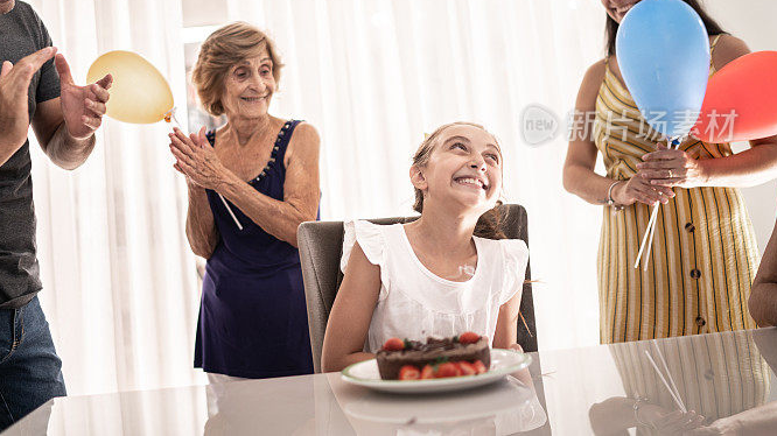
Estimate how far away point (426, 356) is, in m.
1.035
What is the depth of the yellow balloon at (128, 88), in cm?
217.6
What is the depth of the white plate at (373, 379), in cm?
99.6
